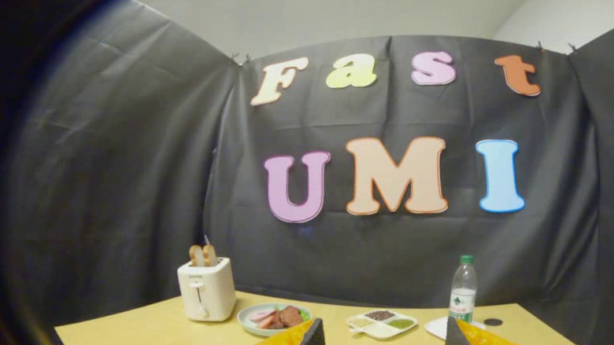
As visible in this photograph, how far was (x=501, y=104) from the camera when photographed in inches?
29.87

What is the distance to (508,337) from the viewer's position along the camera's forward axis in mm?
309

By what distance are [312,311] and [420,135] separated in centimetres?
77.2

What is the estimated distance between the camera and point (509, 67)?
2.534 feet

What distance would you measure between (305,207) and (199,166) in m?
0.64

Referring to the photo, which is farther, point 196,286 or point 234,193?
point 234,193

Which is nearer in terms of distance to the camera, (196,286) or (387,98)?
(196,286)

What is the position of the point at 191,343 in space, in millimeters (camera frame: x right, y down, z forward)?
(-315, 402, 429)

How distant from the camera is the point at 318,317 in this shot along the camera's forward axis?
608mm

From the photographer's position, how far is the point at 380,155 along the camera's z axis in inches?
35.83

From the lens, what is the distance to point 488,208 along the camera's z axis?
0.70 meters

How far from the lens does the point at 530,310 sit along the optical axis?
51.6cm

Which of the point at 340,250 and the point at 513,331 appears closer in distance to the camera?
the point at 513,331

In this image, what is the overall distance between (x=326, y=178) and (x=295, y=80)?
0.59 m

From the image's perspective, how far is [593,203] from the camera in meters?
0.48

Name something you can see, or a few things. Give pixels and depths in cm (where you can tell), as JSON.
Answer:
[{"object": "water bottle", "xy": [463, 290]}, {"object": "white toaster", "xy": [206, 288], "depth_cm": 59.9}, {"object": "small dark disc", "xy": [493, 321], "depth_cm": 40.9}]

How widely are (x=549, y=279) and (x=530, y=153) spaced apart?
1.786ft

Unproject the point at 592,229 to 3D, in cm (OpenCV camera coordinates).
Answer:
(98.0, 16.3, 46.4)
